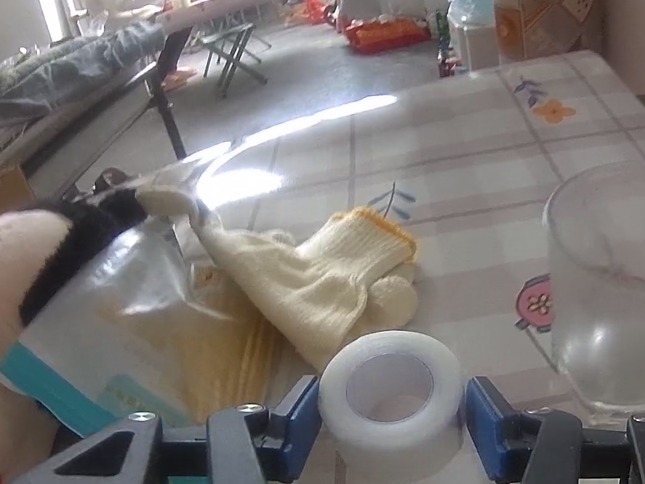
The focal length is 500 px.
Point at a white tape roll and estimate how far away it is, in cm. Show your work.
Position in the image: (391, 392)
Opposite edges: (391, 331), (391, 483)
Apparent span = 483 − 331 = 152 px
Actual span ≈ 4.3 cm
Distance = focal length × actual span ÷ apparent span = 500 × 4.3 ÷ 152 = 14.1 cm
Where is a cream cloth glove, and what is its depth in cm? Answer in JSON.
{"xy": [344, 285], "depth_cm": 23.1}
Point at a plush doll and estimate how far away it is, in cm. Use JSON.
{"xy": [2, 440], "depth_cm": 13.2}
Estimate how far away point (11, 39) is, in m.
2.174
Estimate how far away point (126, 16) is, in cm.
213.8
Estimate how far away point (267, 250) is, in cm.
23.5
